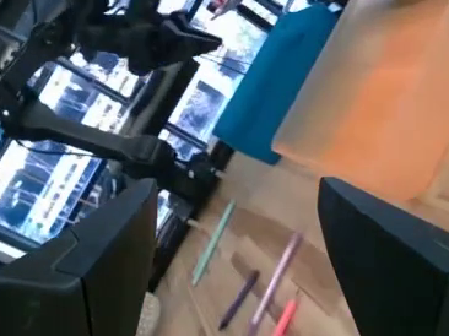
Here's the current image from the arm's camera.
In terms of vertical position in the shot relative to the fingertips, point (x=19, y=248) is further down.
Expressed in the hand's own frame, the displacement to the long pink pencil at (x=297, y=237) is 9.3 cm right, 22.2 cm down and 28.3 cm forward.
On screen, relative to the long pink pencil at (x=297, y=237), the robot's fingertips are higher.
